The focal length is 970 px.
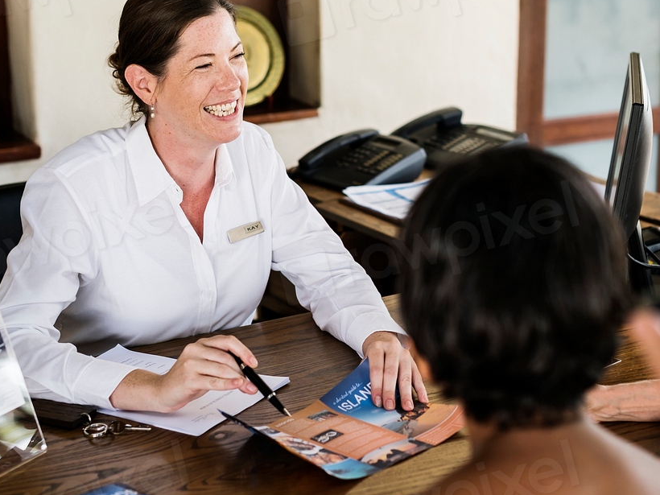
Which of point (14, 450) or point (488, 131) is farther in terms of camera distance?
point (488, 131)

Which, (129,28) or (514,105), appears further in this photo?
(514,105)

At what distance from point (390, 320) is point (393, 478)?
0.47 metres

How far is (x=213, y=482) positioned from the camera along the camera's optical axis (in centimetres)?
126

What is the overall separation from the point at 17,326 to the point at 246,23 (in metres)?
1.93

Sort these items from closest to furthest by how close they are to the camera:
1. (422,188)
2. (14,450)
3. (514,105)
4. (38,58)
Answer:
(422,188) → (14,450) → (38,58) → (514,105)

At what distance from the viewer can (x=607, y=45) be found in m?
4.05

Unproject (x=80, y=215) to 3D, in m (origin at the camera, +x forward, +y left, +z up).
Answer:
(1.77, 0.45, 0.06)

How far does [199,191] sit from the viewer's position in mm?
1960

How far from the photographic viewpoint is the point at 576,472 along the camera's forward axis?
77cm

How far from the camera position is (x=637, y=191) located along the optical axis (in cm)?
160

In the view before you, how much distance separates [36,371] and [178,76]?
2.12 feet

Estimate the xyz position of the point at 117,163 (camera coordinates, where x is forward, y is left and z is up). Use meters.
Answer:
(1.87, 0.40, 0.16)

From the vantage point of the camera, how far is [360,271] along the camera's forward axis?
1914mm

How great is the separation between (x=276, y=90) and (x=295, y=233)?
1718 mm

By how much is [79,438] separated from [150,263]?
53 cm

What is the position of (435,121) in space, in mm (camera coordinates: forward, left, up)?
(3036, -330, 397)

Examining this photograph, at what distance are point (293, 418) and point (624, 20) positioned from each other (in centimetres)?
320

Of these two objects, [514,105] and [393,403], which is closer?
[393,403]

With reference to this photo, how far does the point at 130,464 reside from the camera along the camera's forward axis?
1.31 m

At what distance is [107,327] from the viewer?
1.86m

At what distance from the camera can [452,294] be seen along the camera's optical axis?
0.78 metres

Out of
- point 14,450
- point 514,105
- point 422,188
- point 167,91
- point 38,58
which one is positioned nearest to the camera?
point 422,188
